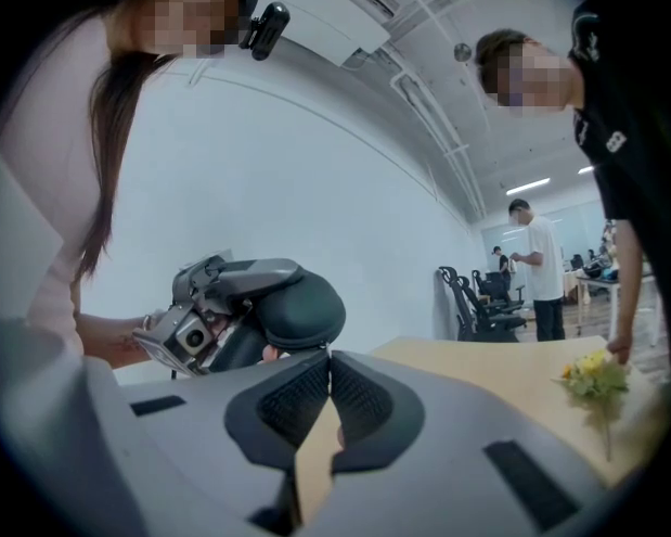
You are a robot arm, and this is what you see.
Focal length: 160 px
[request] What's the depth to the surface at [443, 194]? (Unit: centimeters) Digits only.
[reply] 229.3
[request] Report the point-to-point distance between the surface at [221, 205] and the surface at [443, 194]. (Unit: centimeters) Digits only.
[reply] 301.0
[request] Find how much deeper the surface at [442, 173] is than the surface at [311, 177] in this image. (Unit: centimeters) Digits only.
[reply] 190.8
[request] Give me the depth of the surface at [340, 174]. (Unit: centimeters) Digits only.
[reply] 84.4
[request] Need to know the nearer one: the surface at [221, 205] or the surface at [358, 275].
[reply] surface at [221, 205]
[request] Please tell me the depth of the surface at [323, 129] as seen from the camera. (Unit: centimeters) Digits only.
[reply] 82.7
